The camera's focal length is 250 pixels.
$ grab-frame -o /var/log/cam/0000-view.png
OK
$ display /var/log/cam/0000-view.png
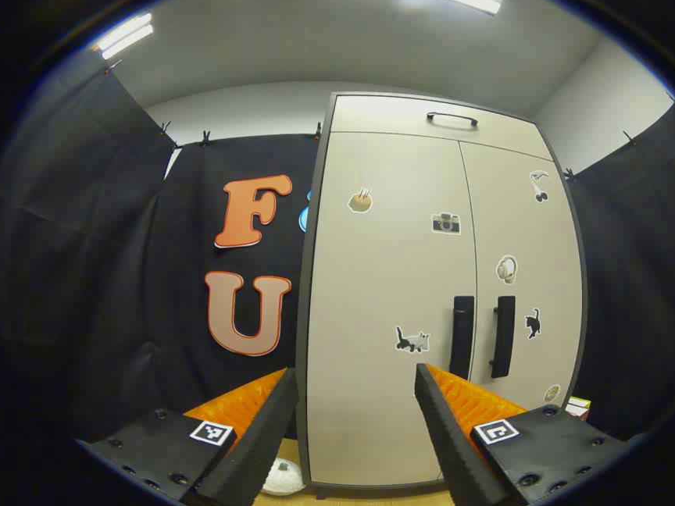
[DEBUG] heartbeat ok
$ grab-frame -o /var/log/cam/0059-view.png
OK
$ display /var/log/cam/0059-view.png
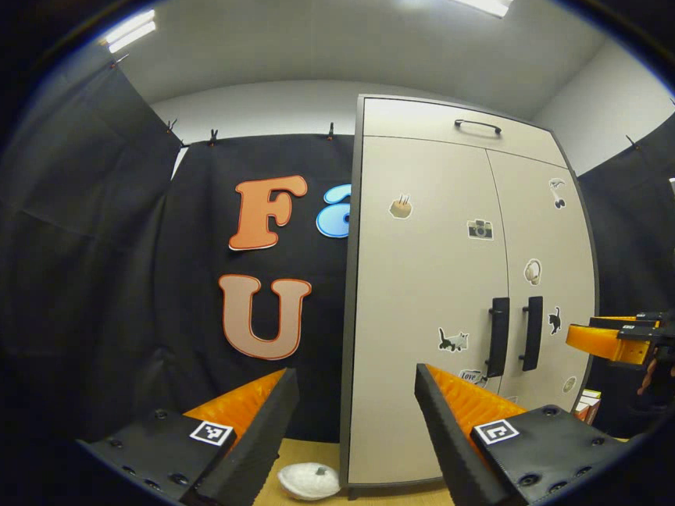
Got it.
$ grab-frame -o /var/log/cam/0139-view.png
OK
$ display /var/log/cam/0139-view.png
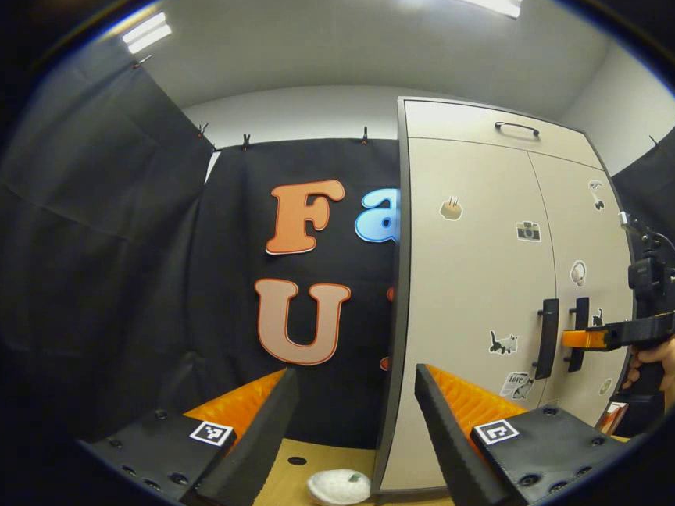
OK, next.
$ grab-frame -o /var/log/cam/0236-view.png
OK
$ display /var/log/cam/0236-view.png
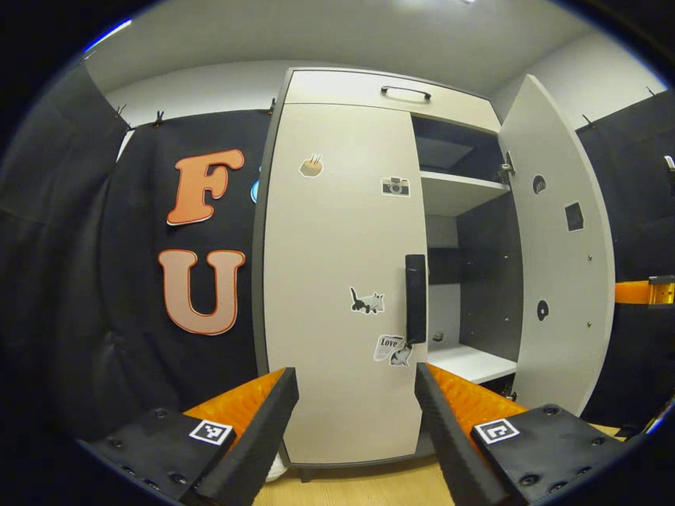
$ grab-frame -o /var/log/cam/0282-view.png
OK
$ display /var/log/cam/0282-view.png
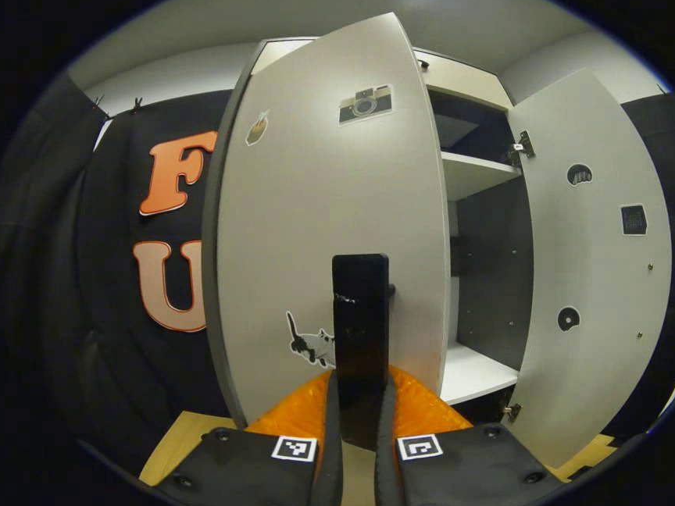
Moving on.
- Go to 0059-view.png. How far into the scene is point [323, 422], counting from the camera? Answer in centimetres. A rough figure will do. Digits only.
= 70
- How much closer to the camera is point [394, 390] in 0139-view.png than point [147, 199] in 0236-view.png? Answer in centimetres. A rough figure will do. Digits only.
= 42
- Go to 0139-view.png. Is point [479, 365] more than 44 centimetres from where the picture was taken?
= Nope.
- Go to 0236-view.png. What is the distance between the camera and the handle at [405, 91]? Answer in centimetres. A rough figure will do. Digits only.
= 45
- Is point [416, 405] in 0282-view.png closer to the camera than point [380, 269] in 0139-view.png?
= Yep.
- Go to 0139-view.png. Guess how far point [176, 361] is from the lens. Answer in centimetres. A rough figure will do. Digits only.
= 60
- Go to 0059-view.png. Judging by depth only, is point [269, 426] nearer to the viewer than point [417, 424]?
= Yep.
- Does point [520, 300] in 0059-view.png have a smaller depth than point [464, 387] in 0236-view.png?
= Nope.
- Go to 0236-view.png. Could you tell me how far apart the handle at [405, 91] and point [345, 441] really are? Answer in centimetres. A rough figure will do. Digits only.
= 84
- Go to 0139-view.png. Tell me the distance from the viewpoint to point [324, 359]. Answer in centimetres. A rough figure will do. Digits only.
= 73
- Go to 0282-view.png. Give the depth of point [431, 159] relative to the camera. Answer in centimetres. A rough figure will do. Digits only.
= 14
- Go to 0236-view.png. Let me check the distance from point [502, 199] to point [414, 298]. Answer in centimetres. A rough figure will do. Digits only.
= 38
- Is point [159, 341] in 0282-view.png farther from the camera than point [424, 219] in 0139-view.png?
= Yep.
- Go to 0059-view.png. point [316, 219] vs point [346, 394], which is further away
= point [316, 219]
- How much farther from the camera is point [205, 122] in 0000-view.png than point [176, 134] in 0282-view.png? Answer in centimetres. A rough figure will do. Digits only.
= 116
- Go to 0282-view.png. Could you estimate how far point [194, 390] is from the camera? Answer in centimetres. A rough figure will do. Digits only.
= 53
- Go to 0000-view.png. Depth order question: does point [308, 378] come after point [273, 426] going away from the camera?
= Yep.
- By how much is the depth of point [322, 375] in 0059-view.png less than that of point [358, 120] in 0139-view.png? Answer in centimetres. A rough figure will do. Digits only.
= 97
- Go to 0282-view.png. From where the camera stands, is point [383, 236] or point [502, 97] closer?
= point [383, 236]
